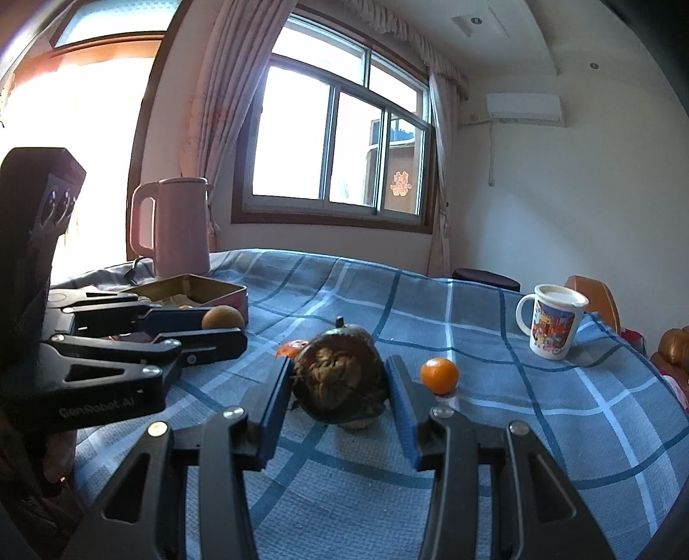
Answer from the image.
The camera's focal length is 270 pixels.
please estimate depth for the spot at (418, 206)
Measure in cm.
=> 232
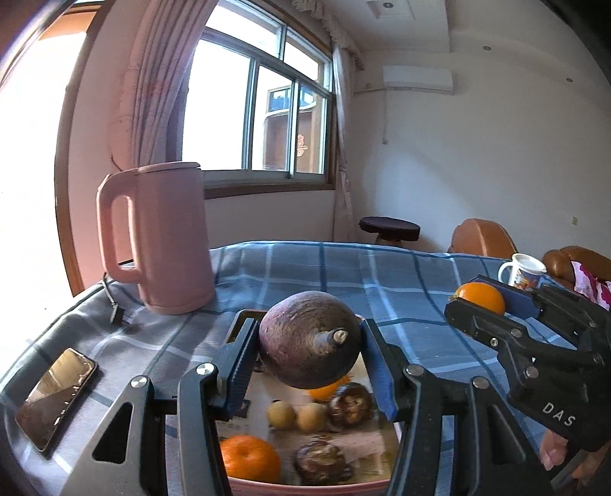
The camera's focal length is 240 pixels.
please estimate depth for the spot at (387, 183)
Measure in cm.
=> 246
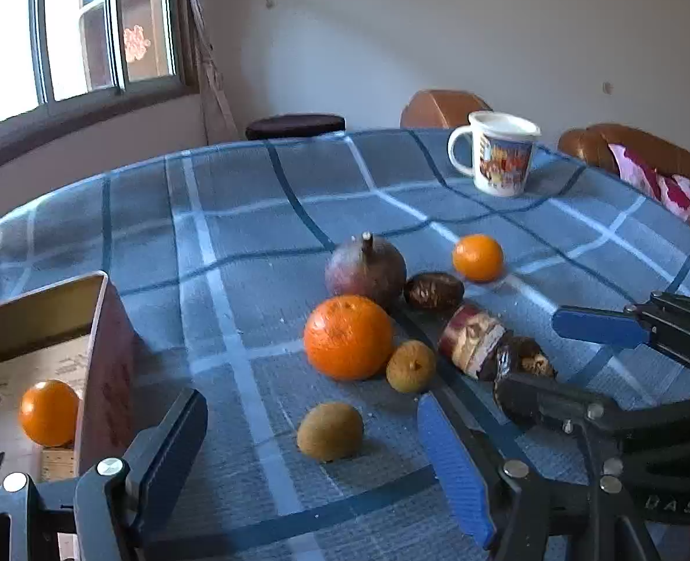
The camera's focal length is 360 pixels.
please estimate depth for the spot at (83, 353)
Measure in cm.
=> 19
